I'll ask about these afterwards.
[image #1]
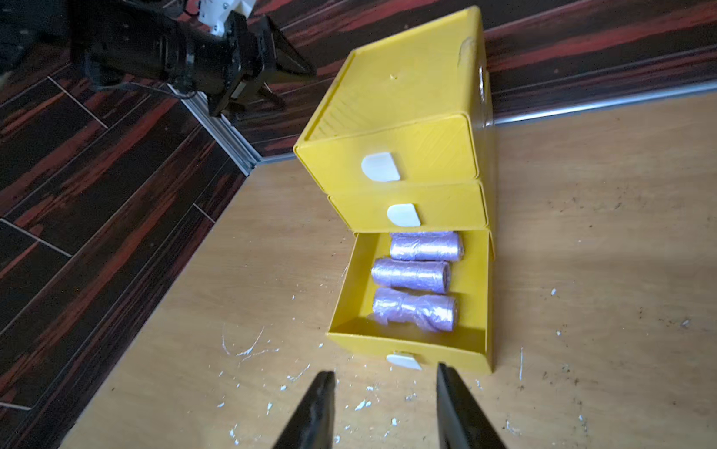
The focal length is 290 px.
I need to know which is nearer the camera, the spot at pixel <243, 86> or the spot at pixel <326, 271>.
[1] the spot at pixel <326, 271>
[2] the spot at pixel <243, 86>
2
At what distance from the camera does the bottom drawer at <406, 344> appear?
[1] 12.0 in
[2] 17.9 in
1
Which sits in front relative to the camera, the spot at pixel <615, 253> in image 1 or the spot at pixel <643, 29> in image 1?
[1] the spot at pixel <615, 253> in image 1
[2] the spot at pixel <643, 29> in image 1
1
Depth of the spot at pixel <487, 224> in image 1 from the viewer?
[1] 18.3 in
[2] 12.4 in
2
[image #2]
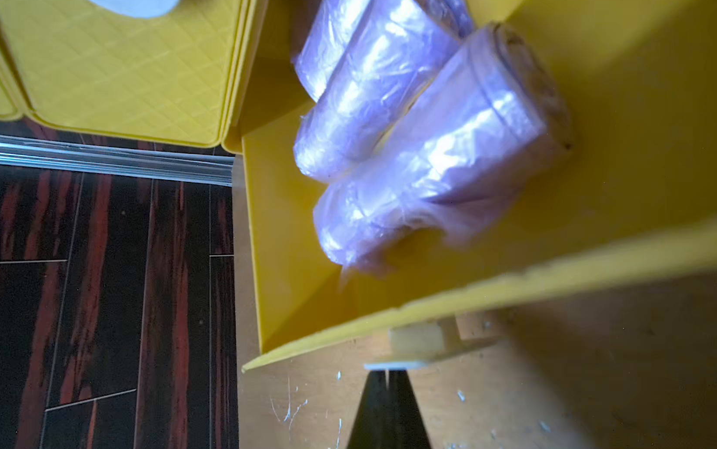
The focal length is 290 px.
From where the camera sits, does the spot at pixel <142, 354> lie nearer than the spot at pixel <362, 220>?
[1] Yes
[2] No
2
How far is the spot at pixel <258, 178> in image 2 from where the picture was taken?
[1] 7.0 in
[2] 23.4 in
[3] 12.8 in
1
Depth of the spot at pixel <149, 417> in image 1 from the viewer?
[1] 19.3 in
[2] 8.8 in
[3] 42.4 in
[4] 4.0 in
1
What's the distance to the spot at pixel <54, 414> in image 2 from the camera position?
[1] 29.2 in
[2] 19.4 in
2
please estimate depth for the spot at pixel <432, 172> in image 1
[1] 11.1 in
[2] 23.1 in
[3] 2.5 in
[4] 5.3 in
1
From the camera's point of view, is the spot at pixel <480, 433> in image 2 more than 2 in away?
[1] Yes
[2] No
1
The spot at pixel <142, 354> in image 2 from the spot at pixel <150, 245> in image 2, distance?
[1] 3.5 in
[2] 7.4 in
2
